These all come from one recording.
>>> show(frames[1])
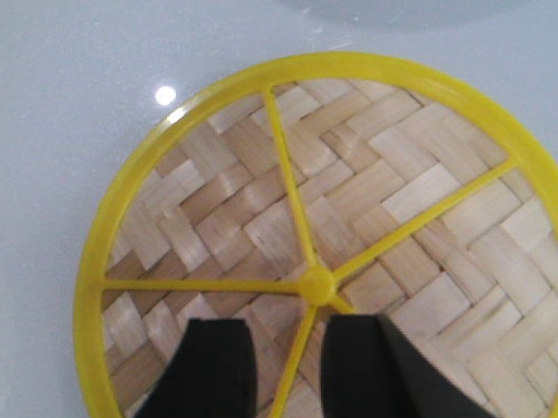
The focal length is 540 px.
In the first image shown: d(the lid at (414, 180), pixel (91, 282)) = 146 millimetres
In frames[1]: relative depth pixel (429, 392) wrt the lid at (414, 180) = -137 millimetres
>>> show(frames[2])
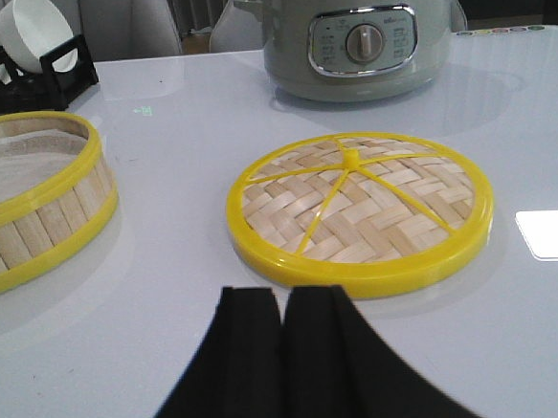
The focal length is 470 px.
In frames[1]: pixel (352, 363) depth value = 96 millimetres
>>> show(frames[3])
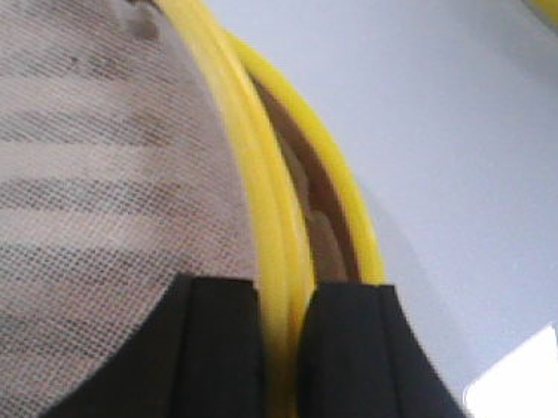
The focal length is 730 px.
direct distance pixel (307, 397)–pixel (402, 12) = 212 millimetres
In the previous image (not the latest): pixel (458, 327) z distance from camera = 301 millimetres
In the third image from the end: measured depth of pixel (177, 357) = 95 millimetres
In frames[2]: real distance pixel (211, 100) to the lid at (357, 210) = 382 millimetres
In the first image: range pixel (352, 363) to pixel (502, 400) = 136 millimetres
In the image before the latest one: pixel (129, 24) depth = 958 millimetres
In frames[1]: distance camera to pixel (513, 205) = 221 millimetres
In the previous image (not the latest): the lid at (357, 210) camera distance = 358 millimetres
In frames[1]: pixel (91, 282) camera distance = 238 millimetres
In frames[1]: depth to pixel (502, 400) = 203 millimetres
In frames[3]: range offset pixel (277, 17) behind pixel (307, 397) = 180 millimetres
